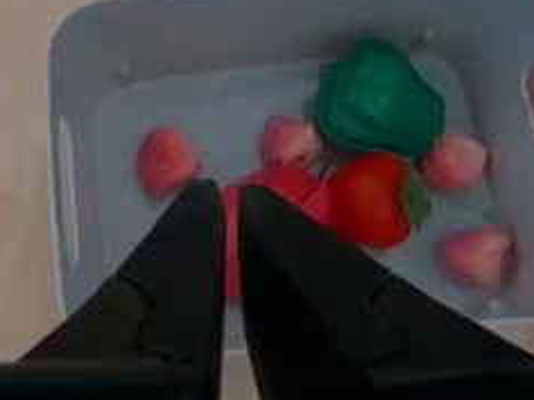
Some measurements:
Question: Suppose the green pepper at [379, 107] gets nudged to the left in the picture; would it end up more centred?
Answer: Yes.

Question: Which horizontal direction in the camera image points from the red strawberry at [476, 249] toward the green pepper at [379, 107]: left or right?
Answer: Left.

